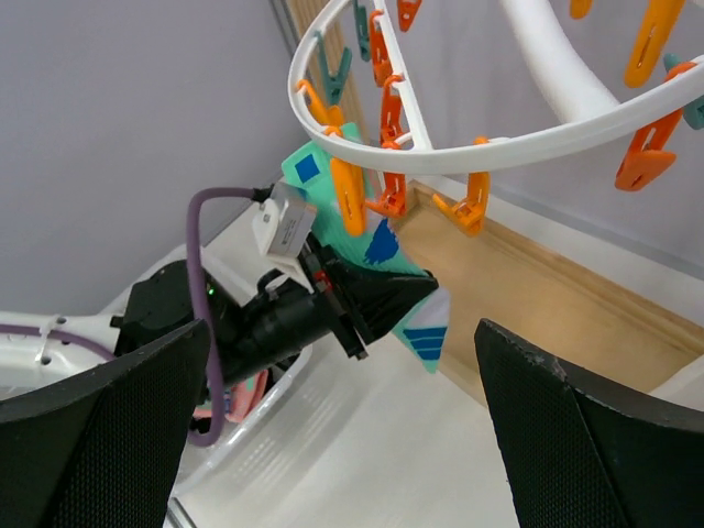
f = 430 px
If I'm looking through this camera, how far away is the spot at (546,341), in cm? ~60.3 centimeters
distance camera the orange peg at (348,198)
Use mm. ~299 millimeters
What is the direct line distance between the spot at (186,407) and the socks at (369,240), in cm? ~23.5 centimeters
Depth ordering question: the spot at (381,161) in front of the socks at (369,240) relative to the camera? yes
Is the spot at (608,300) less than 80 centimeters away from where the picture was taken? yes
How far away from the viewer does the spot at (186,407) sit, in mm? ~128 millimeters
